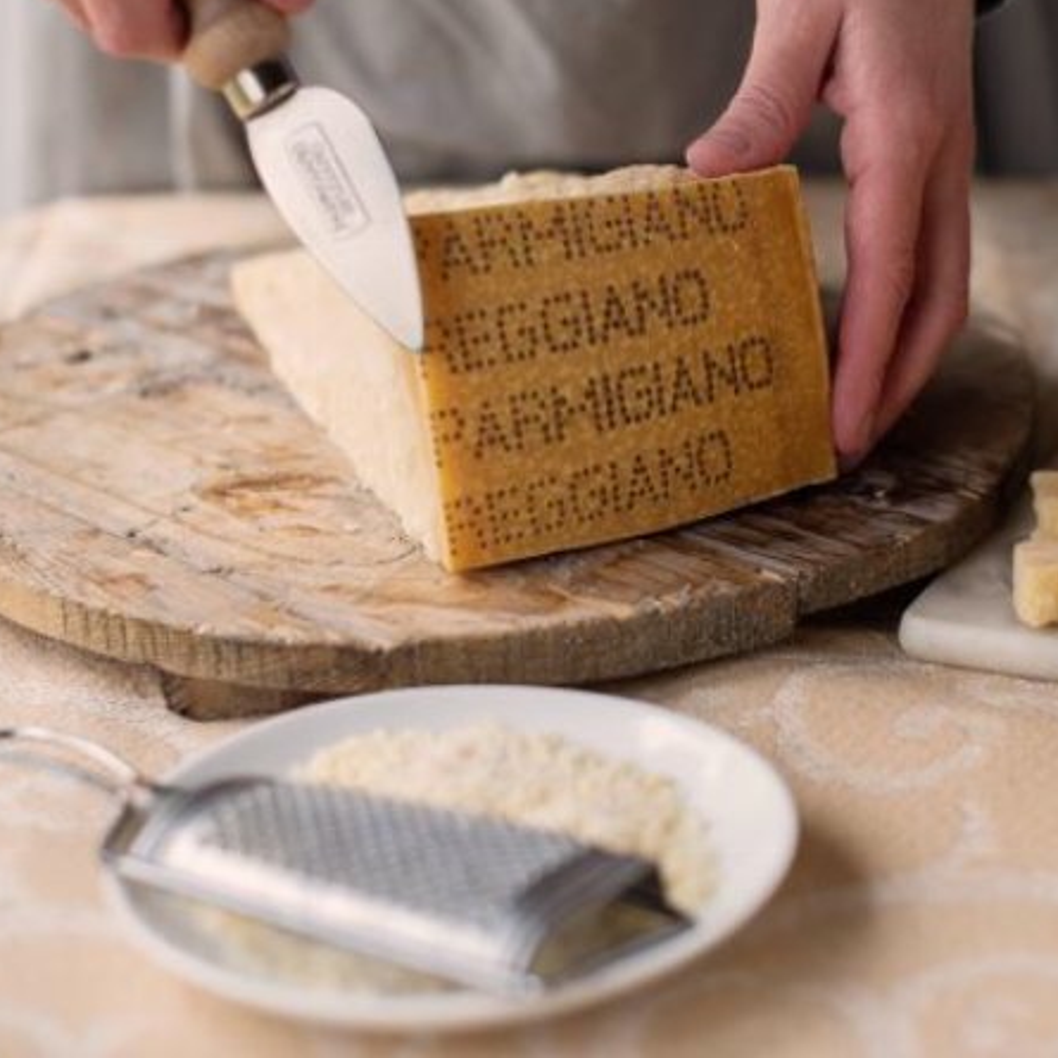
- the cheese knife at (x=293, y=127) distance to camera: 113.7 centimetres
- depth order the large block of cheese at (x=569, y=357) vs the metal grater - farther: the large block of cheese
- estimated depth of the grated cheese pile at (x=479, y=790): 98.0 centimetres
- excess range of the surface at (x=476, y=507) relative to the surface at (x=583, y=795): 15.0 centimetres
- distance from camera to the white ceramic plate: 103.2 centimetres
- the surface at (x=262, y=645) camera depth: 108.0 centimetres
